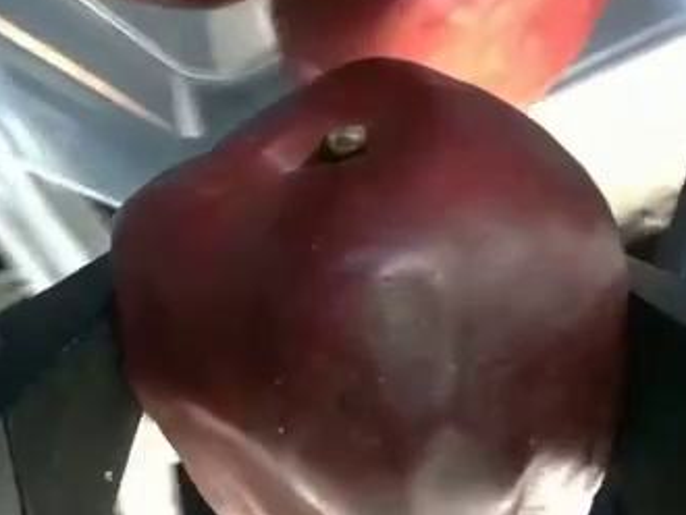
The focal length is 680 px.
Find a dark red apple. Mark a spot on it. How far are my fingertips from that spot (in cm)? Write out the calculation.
Where the fingertips would meet: at (375, 276), depth ≈ 10.9 cm
Dark red apple: at (373, 304), depth ≈ 6.8 cm
Ahead = object depth − fingertip depth = 6.8 − 10.9 = -4.1 cm
Right of the fingertips ≈ -0.4 cm
Down from the fingertips ≈ -0.4 cm
Straight-line distance = √(ahead² + right² + down²) = √((-4.1)² + (-0.4)² + (-0.4)²) = 4.1 cm
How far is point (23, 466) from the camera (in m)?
0.063
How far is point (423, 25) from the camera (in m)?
0.126
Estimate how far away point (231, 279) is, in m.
0.075
